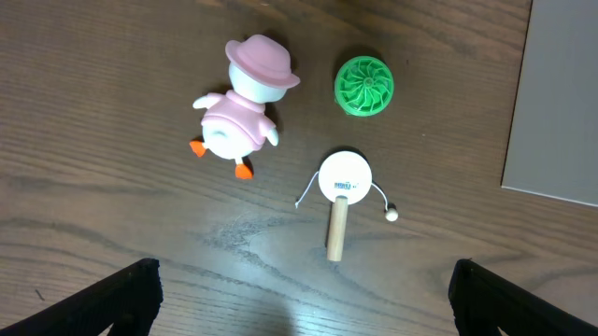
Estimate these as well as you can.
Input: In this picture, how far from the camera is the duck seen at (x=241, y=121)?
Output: Roughly 24.4 cm.
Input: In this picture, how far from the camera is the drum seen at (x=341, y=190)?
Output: Roughly 28.1 cm.
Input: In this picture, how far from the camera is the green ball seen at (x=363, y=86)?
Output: Roughly 25.6 cm.
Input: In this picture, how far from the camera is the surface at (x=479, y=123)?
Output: Roughly 29.3 cm.
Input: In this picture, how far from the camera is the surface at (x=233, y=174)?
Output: Roughly 29.1 cm.
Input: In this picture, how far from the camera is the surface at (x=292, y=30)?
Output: Roughly 28.2 cm.
